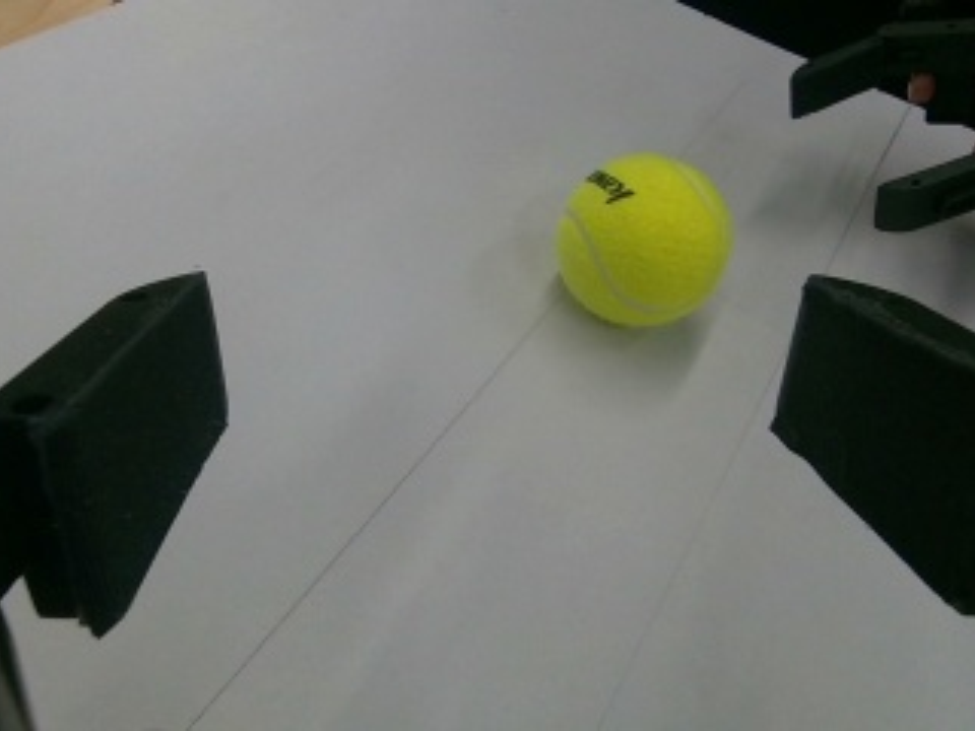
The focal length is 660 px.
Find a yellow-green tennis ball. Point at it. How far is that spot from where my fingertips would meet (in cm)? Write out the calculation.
Where the fingertips would meet: at (489, 337), depth ≈ 10.8 cm
Yellow-green tennis ball: at (647, 226), depth ≈ 23.2 cm
Ahead = object depth − fingertip depth = 23.2 − 10.8 = 12.4 cm
Right of the fingertips ≈ 6.1 cm
Down from the fingertips ≈ -4.4 cm
Distance = √(ahead² + right² + down²) = √(12.4² + 6.1² + (-4.4)²) = 14.5 cm
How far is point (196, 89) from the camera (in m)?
0.330
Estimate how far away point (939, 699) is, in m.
0.209
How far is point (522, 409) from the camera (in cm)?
24.9
